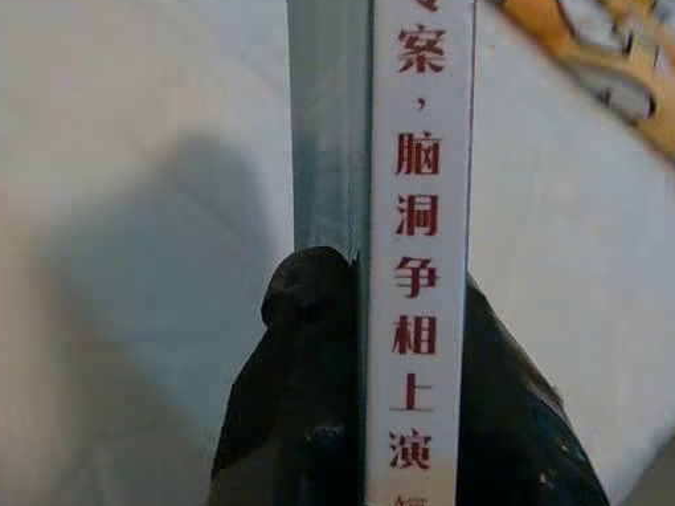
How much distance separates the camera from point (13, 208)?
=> 18.1 cm.
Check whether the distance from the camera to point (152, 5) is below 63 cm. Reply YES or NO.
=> YES
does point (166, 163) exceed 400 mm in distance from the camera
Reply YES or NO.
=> NO
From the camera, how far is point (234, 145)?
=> It's 25.2 cm away.
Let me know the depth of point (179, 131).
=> Looks like 23.8 cm.
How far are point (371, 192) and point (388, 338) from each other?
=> Around 1.7 cm, point to point.
